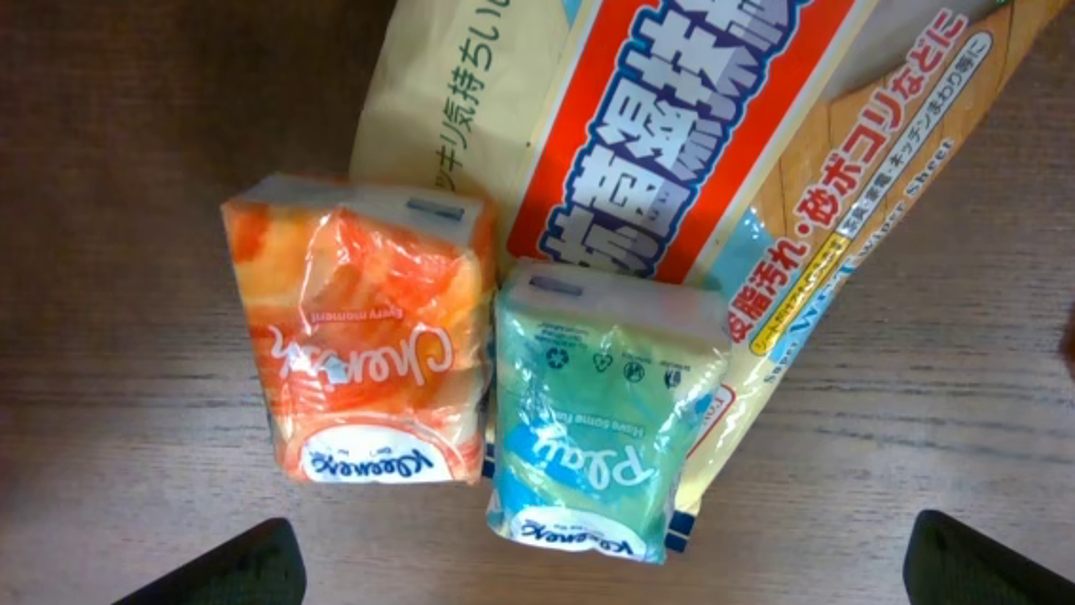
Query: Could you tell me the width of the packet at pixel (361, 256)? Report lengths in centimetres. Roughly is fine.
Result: Approximately 5 centimetres.
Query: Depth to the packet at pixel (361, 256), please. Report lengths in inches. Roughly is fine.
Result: Approximately 5 inches.
